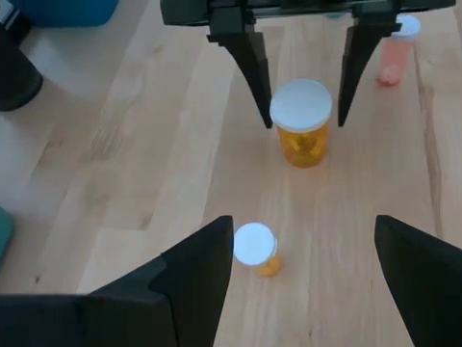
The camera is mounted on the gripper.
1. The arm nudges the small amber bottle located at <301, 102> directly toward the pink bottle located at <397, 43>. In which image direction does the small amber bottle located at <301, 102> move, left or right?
right
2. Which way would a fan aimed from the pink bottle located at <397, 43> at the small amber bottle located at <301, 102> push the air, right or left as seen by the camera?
left
